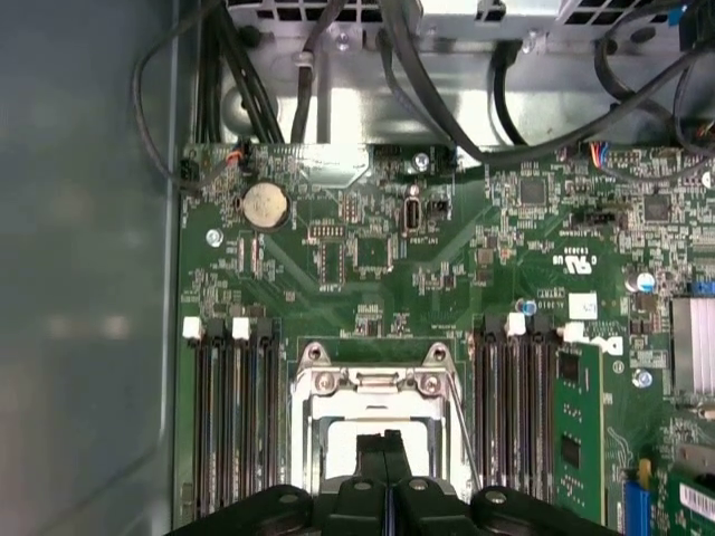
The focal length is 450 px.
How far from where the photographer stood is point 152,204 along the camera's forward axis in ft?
0.60

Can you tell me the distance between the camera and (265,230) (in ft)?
0.66

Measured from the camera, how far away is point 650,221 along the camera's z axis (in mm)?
204

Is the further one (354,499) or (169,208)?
(169,208)

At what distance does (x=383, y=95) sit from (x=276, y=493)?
186mm

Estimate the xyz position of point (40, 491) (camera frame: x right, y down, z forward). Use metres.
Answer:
(-0.084, 0.058, 0.117)

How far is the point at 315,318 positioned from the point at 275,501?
105 mm

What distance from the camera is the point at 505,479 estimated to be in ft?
0.64

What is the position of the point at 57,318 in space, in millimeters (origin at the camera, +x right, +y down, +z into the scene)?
(-83, 13, 123)

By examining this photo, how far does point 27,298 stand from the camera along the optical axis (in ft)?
0.36

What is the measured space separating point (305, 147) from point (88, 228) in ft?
0.33

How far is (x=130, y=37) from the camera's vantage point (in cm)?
16.1

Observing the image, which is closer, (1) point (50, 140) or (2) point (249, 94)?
(1) point (50, 140)

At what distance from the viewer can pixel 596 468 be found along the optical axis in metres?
0.17

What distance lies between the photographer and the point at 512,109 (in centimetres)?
22.0

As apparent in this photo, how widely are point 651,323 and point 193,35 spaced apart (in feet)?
0.84

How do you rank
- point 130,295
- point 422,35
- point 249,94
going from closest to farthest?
point 422,35 → point 130,295 → point 249,94

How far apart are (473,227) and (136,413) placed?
0.526ft

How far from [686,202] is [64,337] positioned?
0.26 meters

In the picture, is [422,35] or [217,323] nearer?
[422,35]

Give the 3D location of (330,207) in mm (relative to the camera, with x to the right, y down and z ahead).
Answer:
(-11, -30, 204)

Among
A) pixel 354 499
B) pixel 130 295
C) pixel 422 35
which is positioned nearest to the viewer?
pixel 354 499

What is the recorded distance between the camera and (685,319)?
7.63 inches
